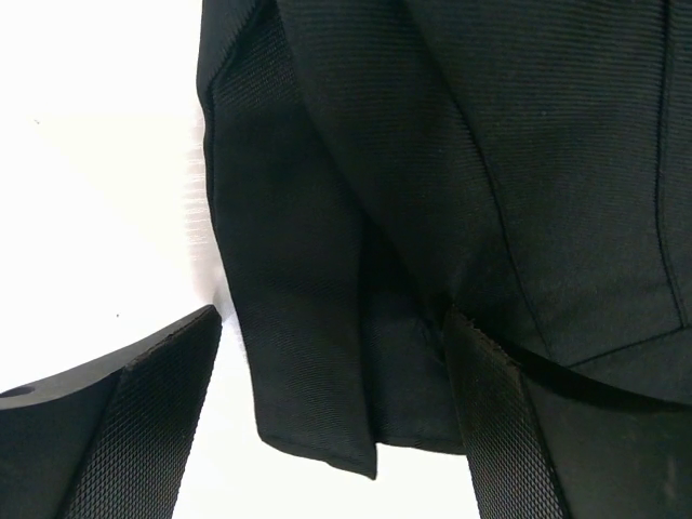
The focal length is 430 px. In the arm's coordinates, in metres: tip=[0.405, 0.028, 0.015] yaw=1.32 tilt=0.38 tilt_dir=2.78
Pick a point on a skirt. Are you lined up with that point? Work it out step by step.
Skirt: at (314, 357)
Where the gripper would land: (328, 311)
Offset right in the image ≈ -0.005 m
Offset up in the image ≈ -0.012 m
Image right, in the arm's axes = (cos(yaw), sin(yaw)) = (cos(1.32), sin(1.32)) = (0.248, 0.969)
Image up, in the arm's axes = (-sin(yaw), cos(yaw)) = (-0.969, 0.248)
Move = offset right · image right + offset up · image up = -0.005 · (0.248, 0.969) + (-0.012) · (-0.969, 0.248) = (0.010, -0.008) m
Target = tip + move = (0.405, 0.028) + (0.010, -0.008) = (0.415, 0.020) m
Distance to move = √(0.010² + (-0.008)²) = 0.013 m
Lined up (within 0.02 m)? 0.013 < 0.02, so yes
